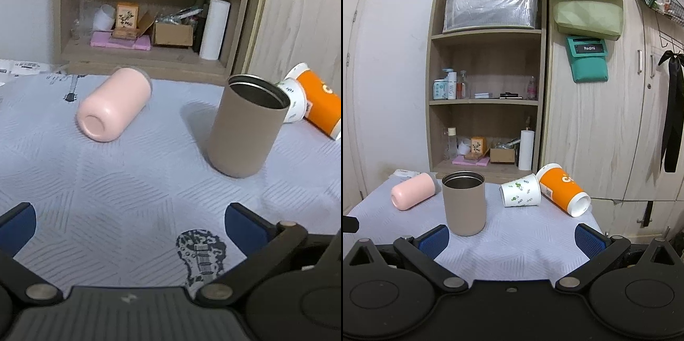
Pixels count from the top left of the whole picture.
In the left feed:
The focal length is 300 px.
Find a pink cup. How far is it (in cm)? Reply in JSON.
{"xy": [113, 105], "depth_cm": 34.4}
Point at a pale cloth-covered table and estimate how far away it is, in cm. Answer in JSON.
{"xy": [83, 193], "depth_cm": 29.8}
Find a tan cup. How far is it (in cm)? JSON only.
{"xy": [247, 125], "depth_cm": 28.9}
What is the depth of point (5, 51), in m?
1.129
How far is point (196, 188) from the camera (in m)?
0.319
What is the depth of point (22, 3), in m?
1.006
